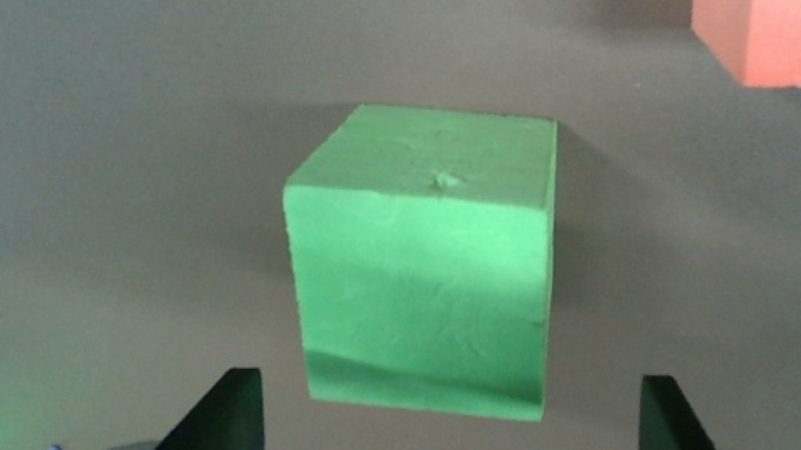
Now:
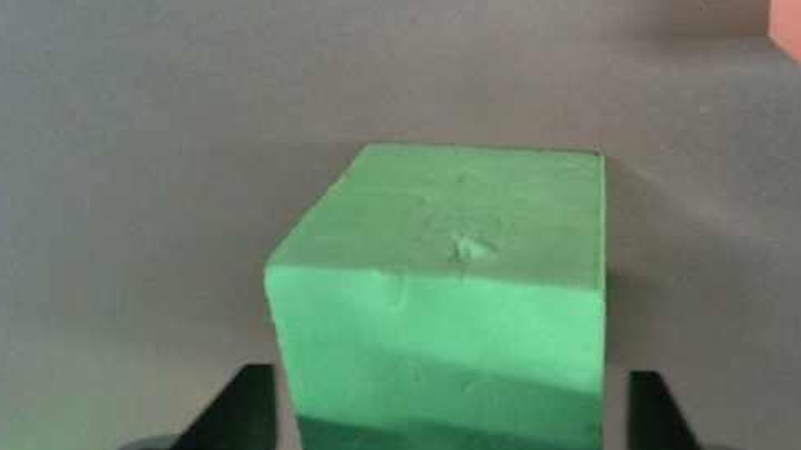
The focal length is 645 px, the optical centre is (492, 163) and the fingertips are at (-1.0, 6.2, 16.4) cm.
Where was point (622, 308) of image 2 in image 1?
[569, 253]
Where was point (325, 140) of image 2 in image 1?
[323, 100]
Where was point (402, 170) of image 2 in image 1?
[390, 124]
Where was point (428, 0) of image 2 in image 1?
out of view
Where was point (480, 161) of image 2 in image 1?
[454, 121]
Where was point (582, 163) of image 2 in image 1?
[539, 125]
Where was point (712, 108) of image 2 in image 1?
[645, 85]
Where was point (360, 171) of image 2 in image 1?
[355, 124]
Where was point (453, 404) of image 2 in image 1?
[428, 302]
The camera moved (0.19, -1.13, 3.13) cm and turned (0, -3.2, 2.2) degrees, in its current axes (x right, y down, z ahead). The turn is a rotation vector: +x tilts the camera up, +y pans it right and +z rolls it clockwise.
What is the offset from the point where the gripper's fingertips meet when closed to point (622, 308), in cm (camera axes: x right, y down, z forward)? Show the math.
In image 1: (569, 253)
Lens distortion: small
Without the rotation = (569, 253) rotated by (0, 3.2, -2.2) degrees = (609, 250)
Parallax in y = 250 - 308 = -58 px
Pixels from centre = 250 - 163 = 87 px
Depth = (focal length × move down - pixels from centre × move ahead) / parallax = (645 × (-1.13) - 87 × 3.13) / (-58) = (-728.85 - 272.31) / (-58) = -1001.16 / (-58) = 17.3 cm
Right of the camera = (x - centre x) × depth / focal length = (622 - 492) × 17.3 / 645 = 3.5 cm
Down from the camera = (y - centre y) × depth / focal length = (308 - 163) × 17.3 / 645 = 3.9 cm
Offset = (right, down, depth) - fingertips = (3.5, 3.9, 17.3) - (-1.0, 6.2, 16.4) = (4.5, -2.3, 0.9) cm
Would the fingertips close on that exact spot? no
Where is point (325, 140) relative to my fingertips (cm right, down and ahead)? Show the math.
In image 1: (323, 100)
Lens distortion: small
Without the rotation = (323, 100) rotated by (0, 3.2, -2.2) degrees = (359, 107)
Parallax in x = 359 - 325 = 34 px
Pixels from centre = 359 - 492 = -133 px
Depth = (focal length × move right - pixels from centre × move ahead) / parallax = (645 × 0.19 - (-133) × 3.13) / 34 = (122.55 - (-416.29)) / 34 = 538.84 / 34 = 15.8 cm
Right of the camera = (x - centre x) × depth / focal length = (325 - 492) × 15.8 / 645 = -4.1 cm
Down from the camera = (y - centre y) × depth / focal length = (140 - 163) × 15.8 / 645 = -0.6 cm
Offset = (right, down, depth) - fingertips = (-4.1, -0.6, 15.8) - (-1.0, 6.2, 16.4) = (-3.1, -6.8, -0.6) cm
Would the fingertips close on that exact spot? no
